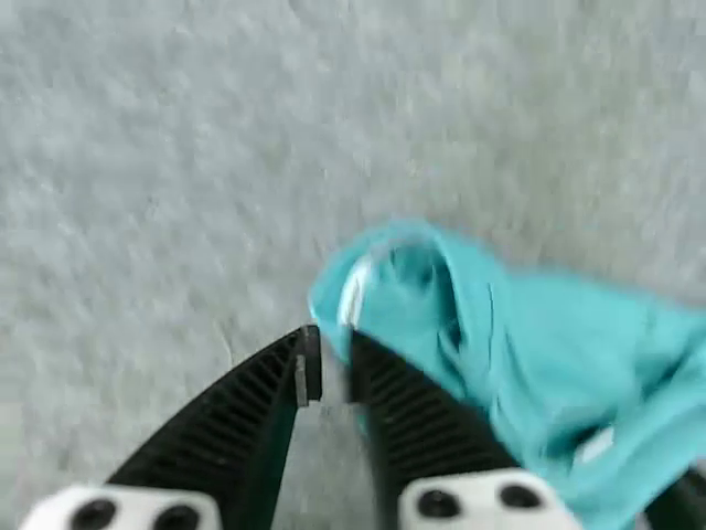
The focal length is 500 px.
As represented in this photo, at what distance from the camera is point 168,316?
0.610 ft

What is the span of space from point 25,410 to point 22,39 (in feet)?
0.418

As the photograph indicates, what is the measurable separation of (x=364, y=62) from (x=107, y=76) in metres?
0.091

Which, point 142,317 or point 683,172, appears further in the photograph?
point 683,172

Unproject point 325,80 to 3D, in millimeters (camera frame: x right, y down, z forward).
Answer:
(-5, -66, 187)

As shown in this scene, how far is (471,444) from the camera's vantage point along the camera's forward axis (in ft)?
0.291

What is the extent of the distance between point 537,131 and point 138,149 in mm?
155

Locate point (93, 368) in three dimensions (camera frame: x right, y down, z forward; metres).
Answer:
(-0.089, 0.040, 0.183)

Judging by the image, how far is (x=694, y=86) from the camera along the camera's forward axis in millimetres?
219

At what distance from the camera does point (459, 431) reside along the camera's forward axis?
0.302 ft

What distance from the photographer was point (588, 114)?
0.691ft

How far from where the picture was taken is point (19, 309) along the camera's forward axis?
175mm

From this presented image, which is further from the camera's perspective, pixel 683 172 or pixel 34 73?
pixel 683 172

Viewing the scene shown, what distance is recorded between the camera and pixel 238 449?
89mm

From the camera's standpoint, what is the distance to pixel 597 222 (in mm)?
218

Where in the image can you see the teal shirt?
[496, 353]

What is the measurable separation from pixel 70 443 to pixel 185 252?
0.082 meters
